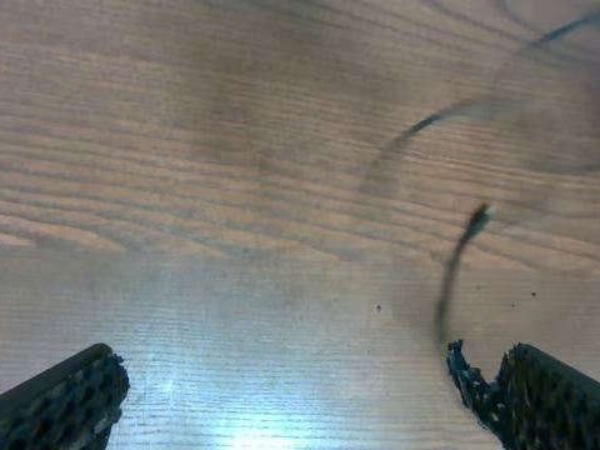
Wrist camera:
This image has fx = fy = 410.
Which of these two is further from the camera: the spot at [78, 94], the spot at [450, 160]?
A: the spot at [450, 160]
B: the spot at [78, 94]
A
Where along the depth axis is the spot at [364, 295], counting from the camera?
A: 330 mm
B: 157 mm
A
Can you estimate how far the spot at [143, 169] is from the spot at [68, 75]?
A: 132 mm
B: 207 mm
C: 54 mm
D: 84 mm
D
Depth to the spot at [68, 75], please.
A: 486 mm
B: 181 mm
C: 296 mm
C
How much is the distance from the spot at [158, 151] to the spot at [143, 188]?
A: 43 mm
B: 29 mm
B
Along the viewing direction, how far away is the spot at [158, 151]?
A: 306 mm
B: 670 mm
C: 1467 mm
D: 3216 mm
A
